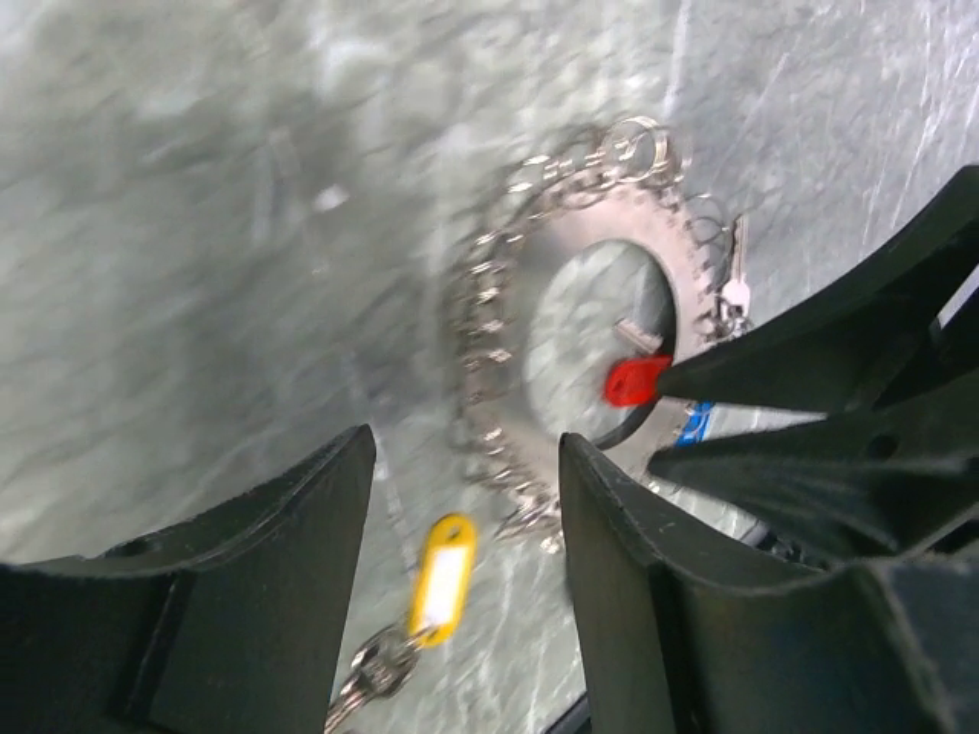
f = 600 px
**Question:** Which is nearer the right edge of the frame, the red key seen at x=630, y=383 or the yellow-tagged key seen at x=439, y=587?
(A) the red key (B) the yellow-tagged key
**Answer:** A

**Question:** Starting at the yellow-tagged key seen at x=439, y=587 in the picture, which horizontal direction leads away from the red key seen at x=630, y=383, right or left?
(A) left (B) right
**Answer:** A

